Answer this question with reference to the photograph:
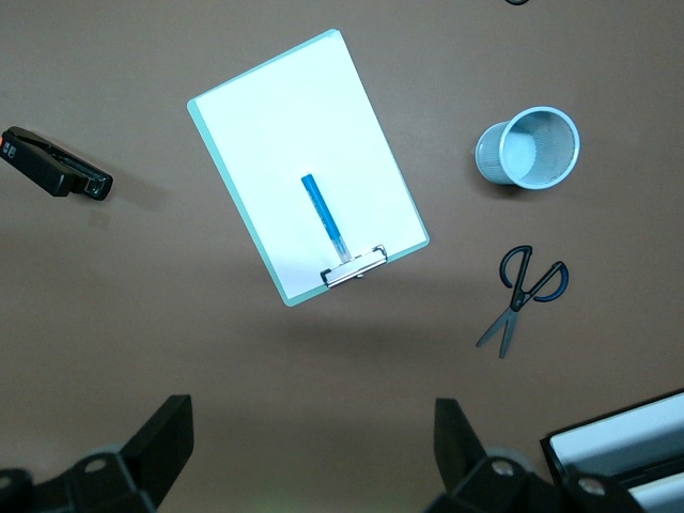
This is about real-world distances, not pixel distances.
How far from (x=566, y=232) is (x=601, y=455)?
32.6 cm

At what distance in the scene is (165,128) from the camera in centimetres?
55.3

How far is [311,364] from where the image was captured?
0.599m

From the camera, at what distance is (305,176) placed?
0.551 meters

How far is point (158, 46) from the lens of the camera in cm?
53.8

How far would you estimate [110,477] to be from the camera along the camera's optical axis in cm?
10.1

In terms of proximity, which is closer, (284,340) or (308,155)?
(308,155)

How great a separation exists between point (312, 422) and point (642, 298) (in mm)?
504

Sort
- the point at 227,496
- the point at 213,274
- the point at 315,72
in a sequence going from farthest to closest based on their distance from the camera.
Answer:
the point at 227,496 > the point at 213,274 > the point at 315,72

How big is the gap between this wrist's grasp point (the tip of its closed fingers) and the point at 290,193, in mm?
429

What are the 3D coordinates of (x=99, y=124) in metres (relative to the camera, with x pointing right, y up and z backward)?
(-0.331, 0.181, -0.554)

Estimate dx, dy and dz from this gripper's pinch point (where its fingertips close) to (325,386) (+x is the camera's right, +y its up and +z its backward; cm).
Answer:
(-1.7, -12.7, -44.0)

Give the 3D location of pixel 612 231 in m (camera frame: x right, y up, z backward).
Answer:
(0.368, 0.037, -0.562)

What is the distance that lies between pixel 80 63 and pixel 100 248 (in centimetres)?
24.7

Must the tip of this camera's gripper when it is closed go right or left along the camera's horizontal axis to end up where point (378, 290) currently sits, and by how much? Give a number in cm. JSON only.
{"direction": "right", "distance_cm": 5.9}

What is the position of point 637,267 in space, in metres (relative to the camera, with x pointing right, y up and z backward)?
(0.406, -0.013, -0.569)

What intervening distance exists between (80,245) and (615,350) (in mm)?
774

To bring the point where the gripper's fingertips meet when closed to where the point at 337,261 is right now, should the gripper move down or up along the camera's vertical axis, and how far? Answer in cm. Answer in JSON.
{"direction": "up", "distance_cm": 5.6}

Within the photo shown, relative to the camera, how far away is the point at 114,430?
2.035 feet

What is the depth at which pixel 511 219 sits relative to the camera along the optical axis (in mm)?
563

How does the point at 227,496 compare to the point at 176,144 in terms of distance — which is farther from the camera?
the point at 227,496

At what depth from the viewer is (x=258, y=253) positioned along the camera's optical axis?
1.892ft

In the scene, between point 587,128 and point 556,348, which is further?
point 556,348

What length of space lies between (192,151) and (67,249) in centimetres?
23.0

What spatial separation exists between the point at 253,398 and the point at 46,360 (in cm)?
31.2

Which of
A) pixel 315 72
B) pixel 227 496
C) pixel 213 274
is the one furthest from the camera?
pixel 227 496

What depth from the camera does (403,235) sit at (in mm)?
567
